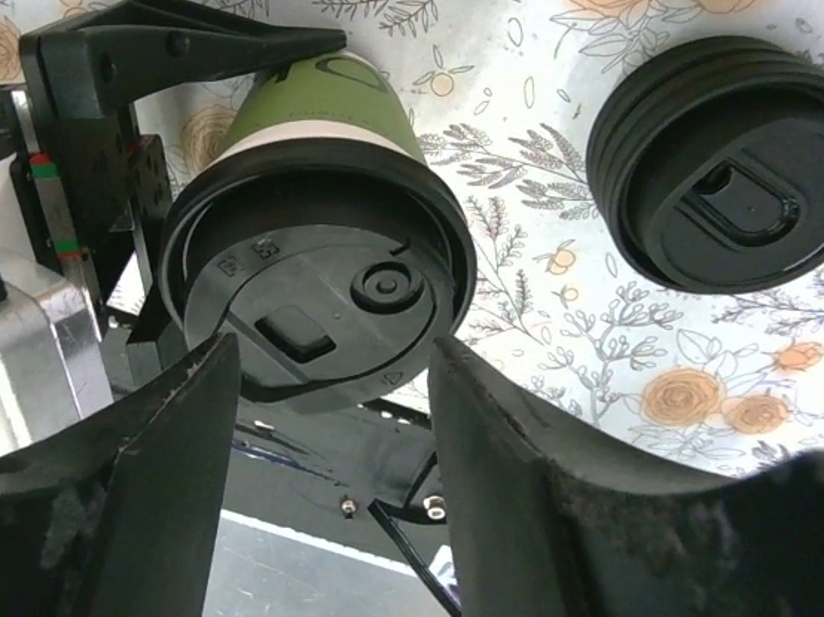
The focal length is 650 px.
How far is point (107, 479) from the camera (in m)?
0.069
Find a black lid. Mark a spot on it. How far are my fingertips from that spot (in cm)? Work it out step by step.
Where the fingertips would meet: at (331, 346), depth ≈ 14.9 cm
Black lid: at (738, 141), depth ≈ 20.0 cm
Forward = object depth - fingertip depth = 20.0 - 14.9 = 5.1 cm
Right of the fingertips ≈ 12.7 cm
Down from the fingertips ≈ -5.8 cm
Distance = √(forward² + right² + down²) = √(5.1² + 12.7² + (-5.8)²) = 14.9 cm
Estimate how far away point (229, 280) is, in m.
0.162
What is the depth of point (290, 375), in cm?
18.4
